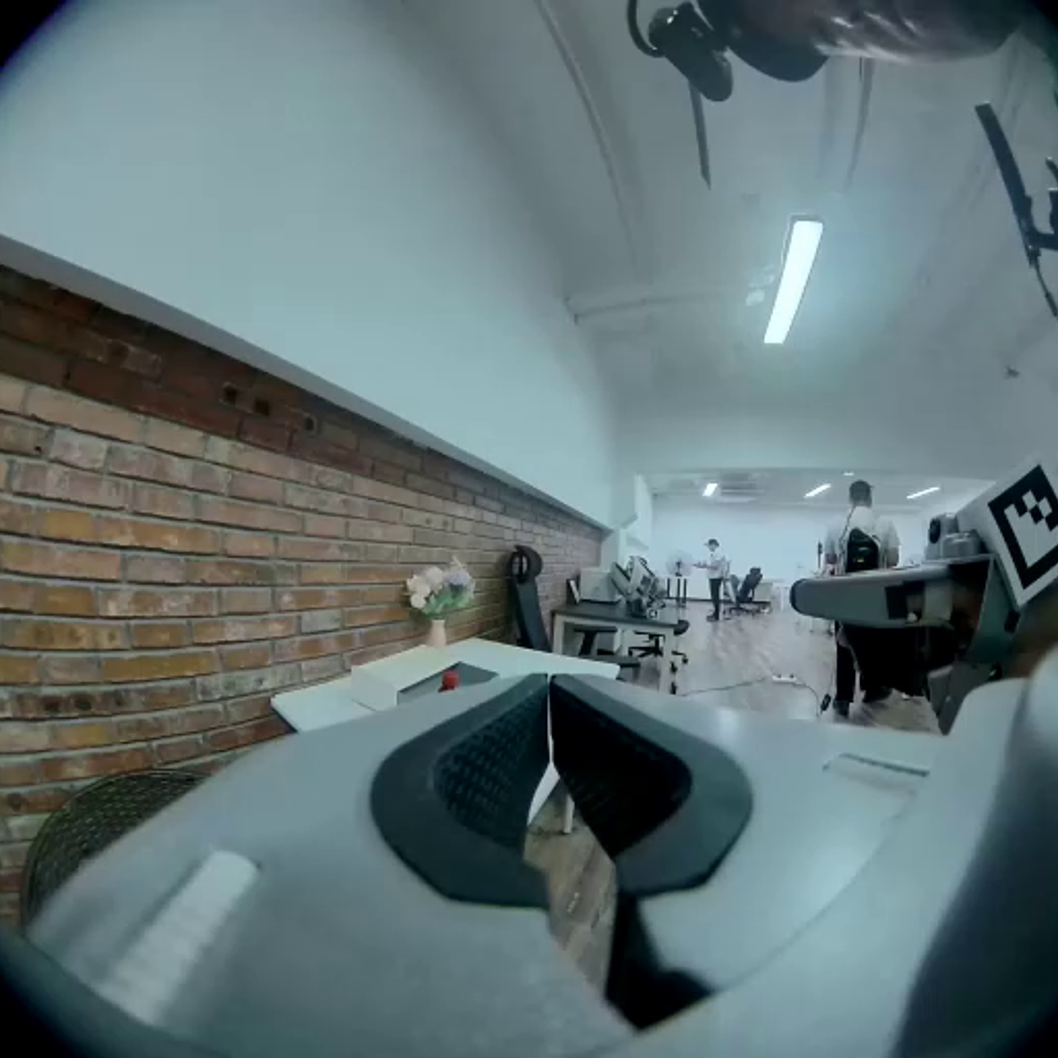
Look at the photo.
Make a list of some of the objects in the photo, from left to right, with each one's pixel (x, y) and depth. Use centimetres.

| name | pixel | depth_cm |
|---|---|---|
| white box | [389, 682] | 56.3 |
| white flower bouquet | [434, 592] | 92.5 |
| gray desk | [585, 614] | 193.1 |
| white box | [594, 583] | 243.4 |
| black office chair | [744, 602] | 526.7 |

